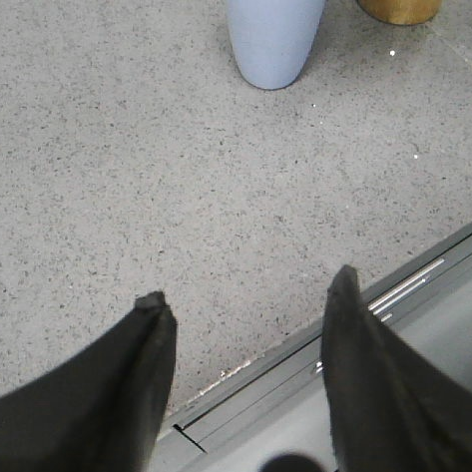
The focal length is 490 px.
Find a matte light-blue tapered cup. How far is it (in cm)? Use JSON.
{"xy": [271, 32], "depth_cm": 35.0}
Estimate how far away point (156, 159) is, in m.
0.384
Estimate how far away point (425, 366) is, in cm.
8.6
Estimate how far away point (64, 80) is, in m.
0.420
